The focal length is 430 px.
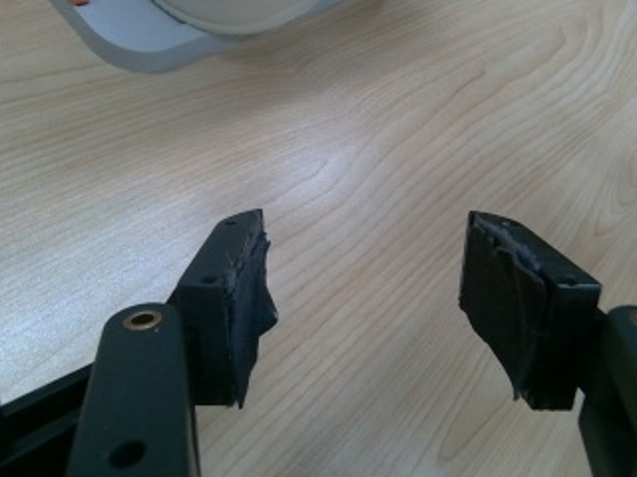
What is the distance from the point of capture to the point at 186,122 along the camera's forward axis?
0.185m

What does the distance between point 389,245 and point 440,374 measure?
0.062m

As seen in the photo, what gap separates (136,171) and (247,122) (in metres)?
0.056

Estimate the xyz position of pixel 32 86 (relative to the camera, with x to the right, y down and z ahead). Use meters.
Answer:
(-0.109, -0.058, 0.165)

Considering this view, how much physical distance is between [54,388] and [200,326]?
0.023 meters

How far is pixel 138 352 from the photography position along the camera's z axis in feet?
0.208

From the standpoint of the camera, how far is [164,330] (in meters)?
0.068

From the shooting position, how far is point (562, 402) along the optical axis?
0.079 meters

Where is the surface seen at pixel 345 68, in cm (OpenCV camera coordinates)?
(1.5, -9.4, 23.7)

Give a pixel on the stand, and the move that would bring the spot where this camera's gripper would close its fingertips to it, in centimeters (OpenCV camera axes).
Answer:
(160, 34), offset (-7.8, -8.9, 7.2)

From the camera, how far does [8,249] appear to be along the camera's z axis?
0.463ft

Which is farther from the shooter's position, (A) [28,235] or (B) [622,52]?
(B) [622,52]

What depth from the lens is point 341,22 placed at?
25.1 centimetres

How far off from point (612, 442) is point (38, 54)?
21.5 cm

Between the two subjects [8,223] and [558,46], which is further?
[558,46]

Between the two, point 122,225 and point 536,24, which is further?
point 536,24

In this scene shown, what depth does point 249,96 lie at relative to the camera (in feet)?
0.670

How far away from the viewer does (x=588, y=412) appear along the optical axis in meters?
0.073
